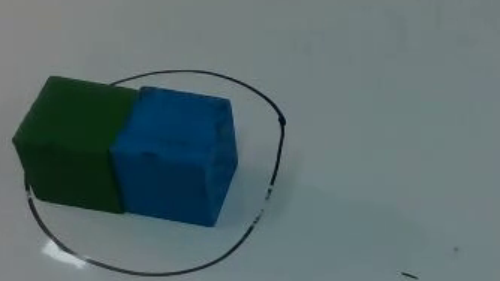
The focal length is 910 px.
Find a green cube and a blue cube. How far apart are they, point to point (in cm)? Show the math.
Green cube: pixel (63, 138), depth ≈ 46.4 cm
Blue cube: pixel (172, 151), depth ≈ 45.6 cm
Gap in the image plane ≈ 5.7 cm
Depth gap = 46.4 - 45.6 = 0.8 cm
Straight-line distance = sqrt(gap in the image plane^2 + depth gap^2) = sqrt(5.7^2 + 0.8^2) = 5.8 cm
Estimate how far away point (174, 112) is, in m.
0.474
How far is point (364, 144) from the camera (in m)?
0.533
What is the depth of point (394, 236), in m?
0.487
